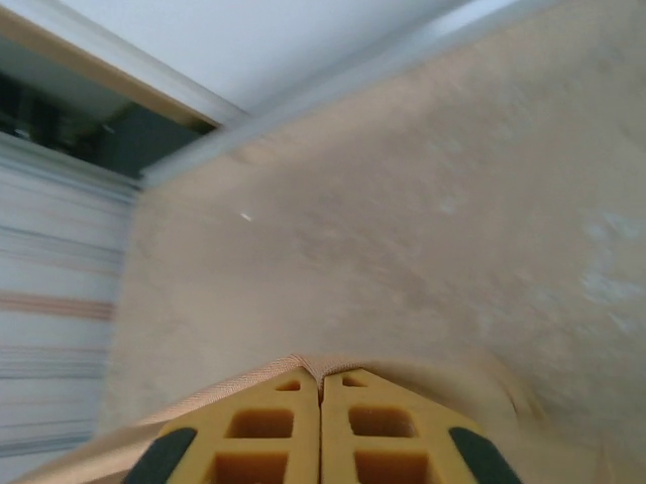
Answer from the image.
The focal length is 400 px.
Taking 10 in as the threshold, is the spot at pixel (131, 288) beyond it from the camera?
yes
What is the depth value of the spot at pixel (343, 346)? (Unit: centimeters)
Roughly 36.4 cm.
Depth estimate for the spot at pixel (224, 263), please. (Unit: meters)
Close to 0.517 m.
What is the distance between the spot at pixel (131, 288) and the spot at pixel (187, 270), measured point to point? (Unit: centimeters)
Just about 17.5 cm.
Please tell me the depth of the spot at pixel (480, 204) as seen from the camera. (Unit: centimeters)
The spot at pixel (480, 204) sits about 31.1 cm away.
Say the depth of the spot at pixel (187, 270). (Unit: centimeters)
The camera is 57.6 cm from the spot at pixel (187, 270).
